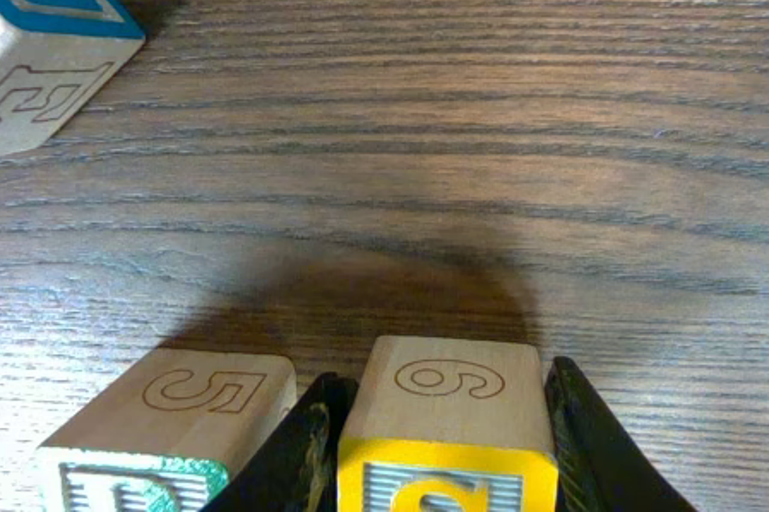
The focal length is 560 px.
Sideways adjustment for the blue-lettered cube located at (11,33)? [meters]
left by 0.051 m
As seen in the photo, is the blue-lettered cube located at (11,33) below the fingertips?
no
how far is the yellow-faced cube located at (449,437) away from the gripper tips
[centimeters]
approximately 2.3 cm
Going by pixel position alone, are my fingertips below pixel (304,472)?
no
